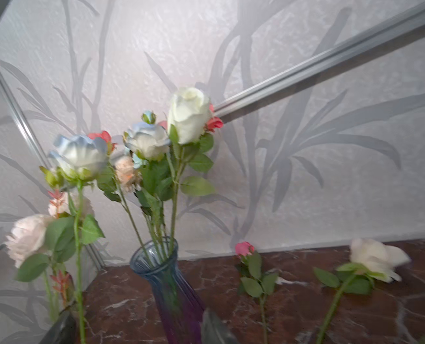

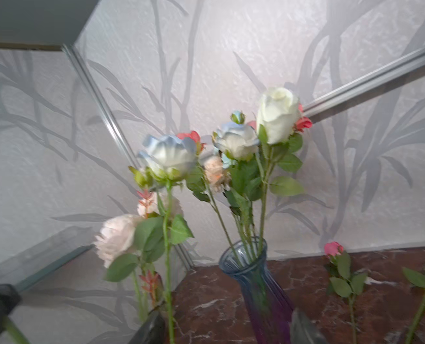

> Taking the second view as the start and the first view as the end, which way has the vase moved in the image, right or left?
left
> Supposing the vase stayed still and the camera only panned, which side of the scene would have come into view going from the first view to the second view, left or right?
left
